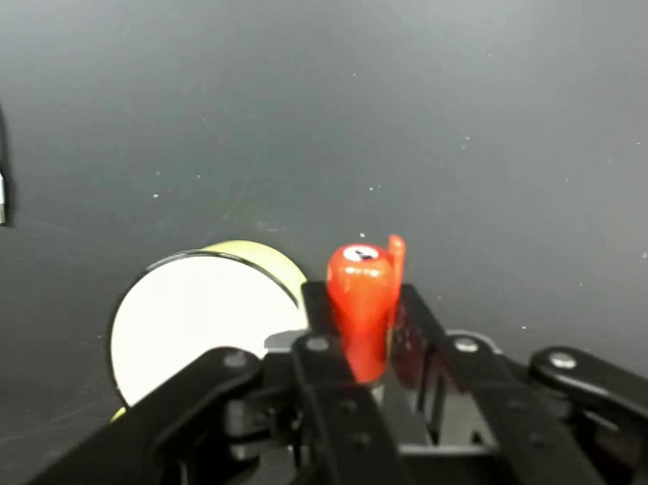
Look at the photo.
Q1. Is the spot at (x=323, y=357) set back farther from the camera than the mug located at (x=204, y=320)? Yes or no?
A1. no

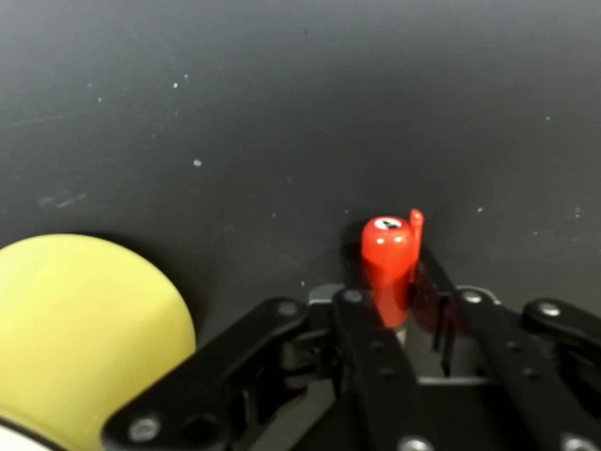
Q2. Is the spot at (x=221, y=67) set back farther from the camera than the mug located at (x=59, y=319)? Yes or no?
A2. yes

